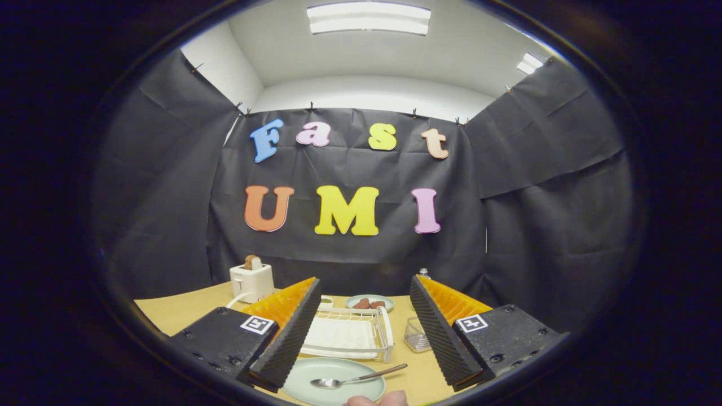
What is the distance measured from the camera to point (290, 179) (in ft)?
3.305

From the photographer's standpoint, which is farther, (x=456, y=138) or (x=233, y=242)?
(x=456, y=138)

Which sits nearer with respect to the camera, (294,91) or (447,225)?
(447,225)

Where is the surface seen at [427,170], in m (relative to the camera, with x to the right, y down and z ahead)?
(0.405, -0.277, 1.126)

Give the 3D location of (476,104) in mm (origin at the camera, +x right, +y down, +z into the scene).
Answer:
(1497, -1594, 1705)

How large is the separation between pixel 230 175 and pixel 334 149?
2.384ft

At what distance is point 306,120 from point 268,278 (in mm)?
1181

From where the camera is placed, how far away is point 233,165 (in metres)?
0.944

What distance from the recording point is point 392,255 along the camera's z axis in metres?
0.960

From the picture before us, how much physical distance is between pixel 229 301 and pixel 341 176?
38.02 inches

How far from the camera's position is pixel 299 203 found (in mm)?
983

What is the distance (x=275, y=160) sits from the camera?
3.350 feet

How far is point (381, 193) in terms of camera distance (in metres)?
1.060

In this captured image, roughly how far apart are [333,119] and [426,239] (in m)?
1.118

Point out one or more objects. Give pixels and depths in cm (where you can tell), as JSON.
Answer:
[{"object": "pale green plate", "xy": [328, 396]}, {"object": "white dish rack", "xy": [352, 335], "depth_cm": 38.8}, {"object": "metal spoon", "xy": [355, 378]}, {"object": "small clear mesh basket", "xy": [417, 336]}, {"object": "white toaster", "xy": [252, 281], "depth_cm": 52.2}]

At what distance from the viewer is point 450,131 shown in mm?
1235

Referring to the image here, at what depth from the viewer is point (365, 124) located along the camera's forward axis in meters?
1.174

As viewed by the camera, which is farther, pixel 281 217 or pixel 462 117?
pixel 462 117
